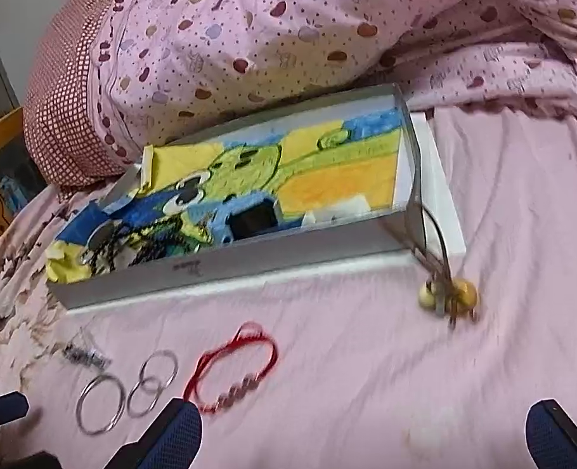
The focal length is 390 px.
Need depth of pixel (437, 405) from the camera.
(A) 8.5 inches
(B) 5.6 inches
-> (B) 5.6 inches
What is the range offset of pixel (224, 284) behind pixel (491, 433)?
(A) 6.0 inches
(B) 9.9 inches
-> (A) 6.0 inches
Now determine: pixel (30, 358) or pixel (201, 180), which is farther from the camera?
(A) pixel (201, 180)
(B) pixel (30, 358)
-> (A) pixel (201, 180)
